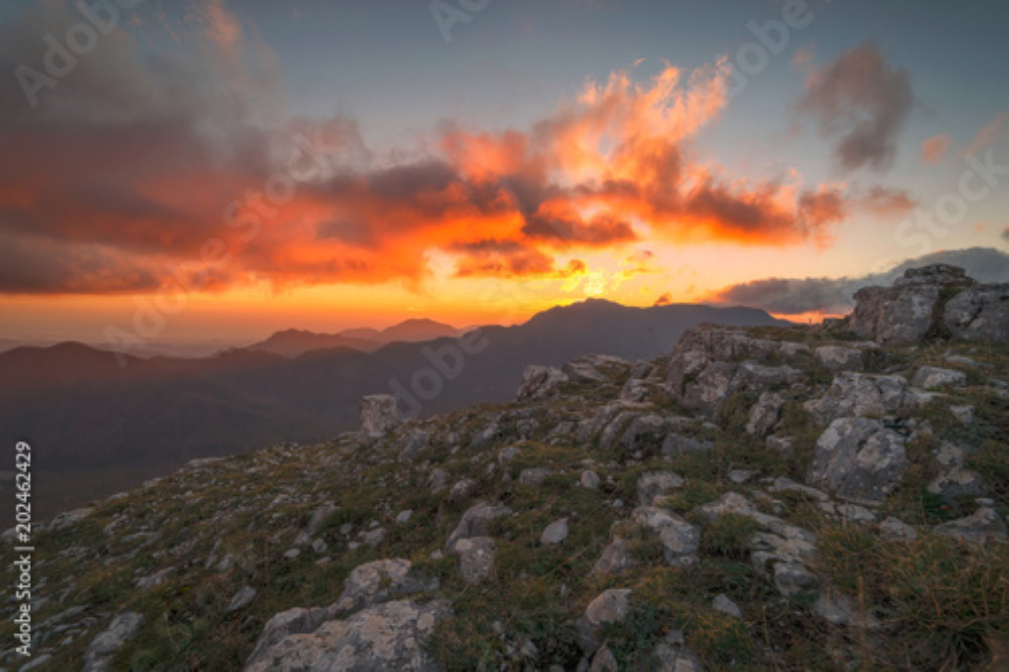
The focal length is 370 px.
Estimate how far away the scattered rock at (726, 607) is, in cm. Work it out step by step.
Edge pixels: (713, 597), (740, 617)
Physical size ≈ 41.5 cm
Size in pixels = √((740 - 713)² + (617 - 597)²) = 34 px
Distance from the camera = focal length · physical size / size in pixels = 370 · 41.5 / 34 = 451.6 cm
